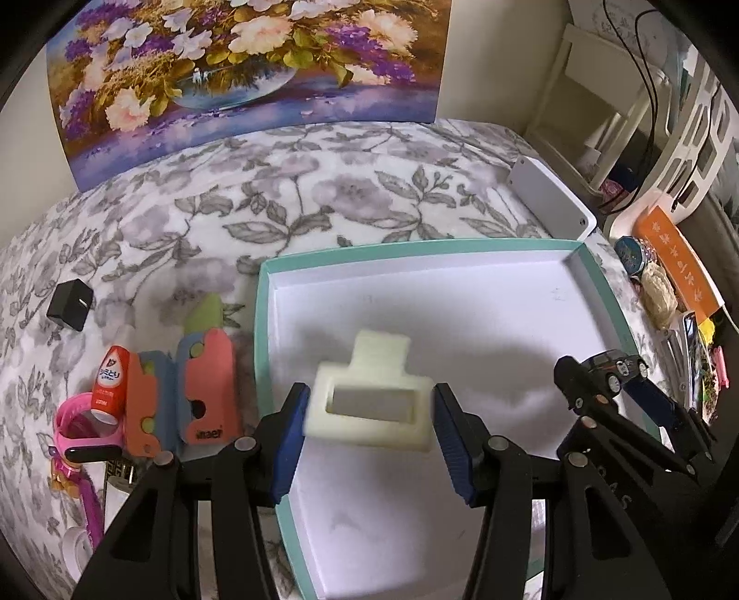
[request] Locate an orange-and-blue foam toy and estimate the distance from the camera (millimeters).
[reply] (203, 393), 140mm
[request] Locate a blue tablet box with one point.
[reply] I'd need a view that shows the blue tablet box, and this one doesn't.
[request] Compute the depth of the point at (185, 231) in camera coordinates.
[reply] The camera is 215mm from the point at (185, 231).
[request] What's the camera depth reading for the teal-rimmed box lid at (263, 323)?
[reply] Its depth is about 157mm.
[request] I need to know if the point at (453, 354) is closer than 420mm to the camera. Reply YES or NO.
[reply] YES
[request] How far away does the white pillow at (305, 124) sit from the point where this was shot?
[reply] I don't see a white pillow.
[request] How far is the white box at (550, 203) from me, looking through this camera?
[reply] Depth: 246mm.
